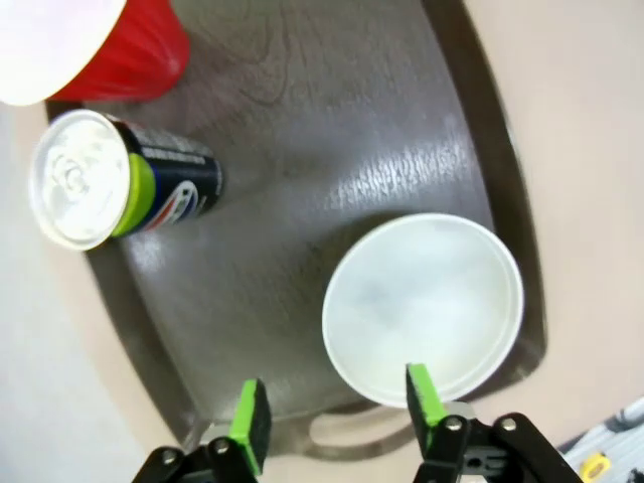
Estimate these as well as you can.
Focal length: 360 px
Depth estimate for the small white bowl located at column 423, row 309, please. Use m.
0.231

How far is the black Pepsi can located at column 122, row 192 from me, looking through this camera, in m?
0.116

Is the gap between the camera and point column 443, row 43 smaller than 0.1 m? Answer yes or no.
no

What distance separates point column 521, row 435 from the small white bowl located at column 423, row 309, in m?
0.148

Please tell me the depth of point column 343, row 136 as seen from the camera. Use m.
0.210

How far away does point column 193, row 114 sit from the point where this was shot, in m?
0.207

